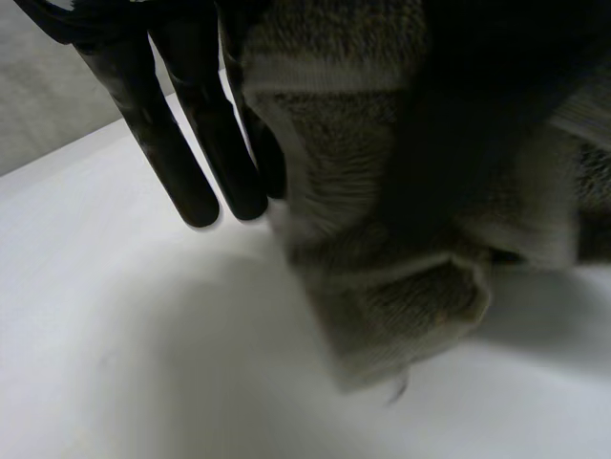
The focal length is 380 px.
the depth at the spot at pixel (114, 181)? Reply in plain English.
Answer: The depth of the spot at pixel (114, 181) is 47.3 centimetres.
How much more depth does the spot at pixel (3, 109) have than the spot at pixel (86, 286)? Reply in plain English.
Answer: Along the viewing axis, the spot at pixel (3, 109) lies beyond the spot at pixel (86, 286) by 16.3 centimetres.
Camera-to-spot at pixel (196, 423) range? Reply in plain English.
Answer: The estimated depth of the spot at pixel (196, 423) from the camera is 24.7 centimetres.
